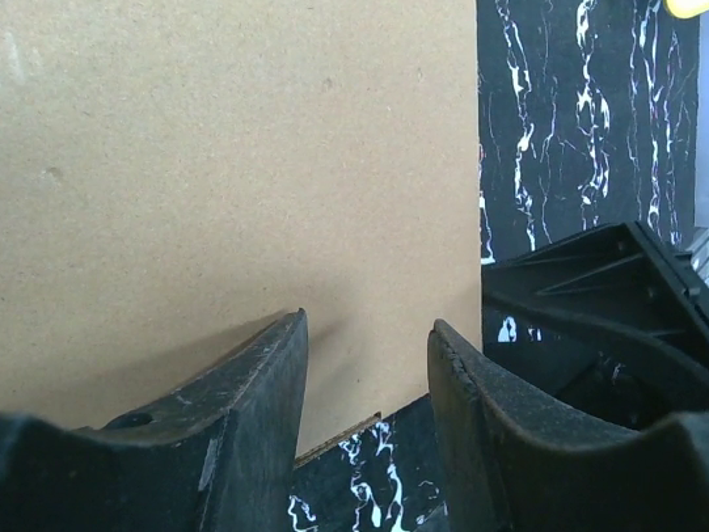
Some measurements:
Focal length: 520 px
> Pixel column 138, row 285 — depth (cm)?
12.1 centimetres
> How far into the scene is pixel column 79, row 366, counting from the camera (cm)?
11.6 centimetres
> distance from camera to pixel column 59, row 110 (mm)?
106 millimetres
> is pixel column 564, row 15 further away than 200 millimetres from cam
yes
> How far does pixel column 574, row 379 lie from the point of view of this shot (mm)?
255 millimetres
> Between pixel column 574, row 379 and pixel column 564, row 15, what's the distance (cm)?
24.0 centimetres
